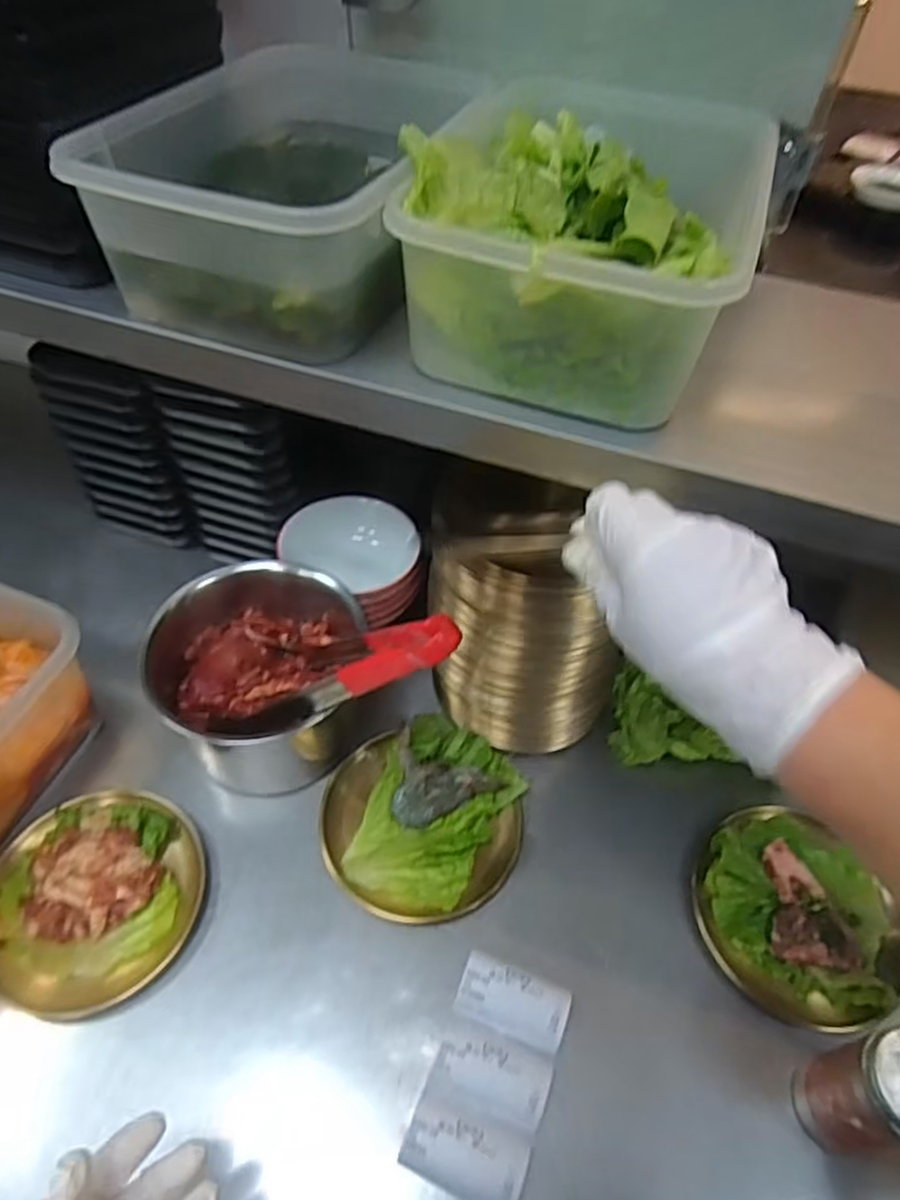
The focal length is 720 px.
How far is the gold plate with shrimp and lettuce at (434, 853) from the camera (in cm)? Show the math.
Opposite edges: (424, 714), (424, 925)
Actual size ~ 17.8 cm
Size in the image = 925 - 714 = 211 px
Distance = focal length * actual size / size in the image = 720 * 17.8 / 211 = 60.7 cm
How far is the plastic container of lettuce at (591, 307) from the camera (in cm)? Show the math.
Opposite edges: (383, 218), (767, 218)
Actual size ~ 26.4 cm
Size in the image = 767 - 383 = 384 px
Distance = focal length * actual size / size in the image = 720 * 26.4 / 384 = 49.5 cm
